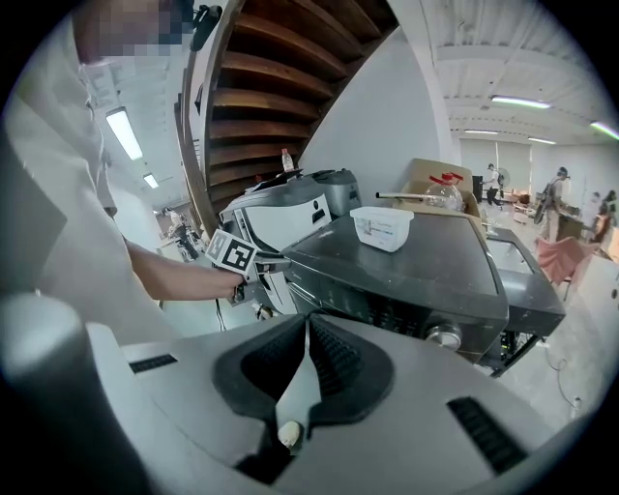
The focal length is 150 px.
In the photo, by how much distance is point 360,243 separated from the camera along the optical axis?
0.44 m

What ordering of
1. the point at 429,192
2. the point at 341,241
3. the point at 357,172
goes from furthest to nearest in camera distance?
the point at 357,172
the point at 429,192
the point at 341,241

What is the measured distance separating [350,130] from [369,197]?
2.556ft

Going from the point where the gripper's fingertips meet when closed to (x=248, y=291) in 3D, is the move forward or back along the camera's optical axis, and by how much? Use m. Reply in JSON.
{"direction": "forward", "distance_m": 0.205}

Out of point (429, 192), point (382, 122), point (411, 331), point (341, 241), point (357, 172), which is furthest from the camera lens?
point (357, 172)

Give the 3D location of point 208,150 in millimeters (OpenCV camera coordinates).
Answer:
(-865, -809, 963)

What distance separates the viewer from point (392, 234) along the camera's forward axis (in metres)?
0.32

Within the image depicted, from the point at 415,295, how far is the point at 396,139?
1575 mm

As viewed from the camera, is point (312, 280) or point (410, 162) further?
point (410, 162)

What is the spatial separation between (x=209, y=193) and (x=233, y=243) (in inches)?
63.53

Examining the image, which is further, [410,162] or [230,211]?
[410,162]

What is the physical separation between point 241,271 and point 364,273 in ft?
0.84

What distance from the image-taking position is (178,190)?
304.0 cm

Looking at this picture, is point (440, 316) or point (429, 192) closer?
point (440, 316)

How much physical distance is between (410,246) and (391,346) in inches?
15.04

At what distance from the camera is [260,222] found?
2.405 ft

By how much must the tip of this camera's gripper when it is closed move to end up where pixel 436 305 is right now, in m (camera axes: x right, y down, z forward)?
(0.210, 0.044, 0.076)

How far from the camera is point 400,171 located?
1.24 m

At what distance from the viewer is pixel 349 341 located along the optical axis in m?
0.07

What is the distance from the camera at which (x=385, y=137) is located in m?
1.16

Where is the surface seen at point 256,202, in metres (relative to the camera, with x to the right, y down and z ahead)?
(-0.273, -0.220, 0.706)

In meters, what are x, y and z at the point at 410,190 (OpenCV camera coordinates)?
(0.808, -0.443, 1.009)

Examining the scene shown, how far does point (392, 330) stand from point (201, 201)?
1.80 m

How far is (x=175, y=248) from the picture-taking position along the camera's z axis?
9.902 ft

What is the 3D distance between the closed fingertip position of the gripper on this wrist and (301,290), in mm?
364

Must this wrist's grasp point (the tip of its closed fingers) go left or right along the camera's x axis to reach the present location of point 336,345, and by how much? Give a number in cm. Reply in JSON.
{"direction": "right", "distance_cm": 2.2}

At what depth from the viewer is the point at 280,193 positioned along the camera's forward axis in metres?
0.69
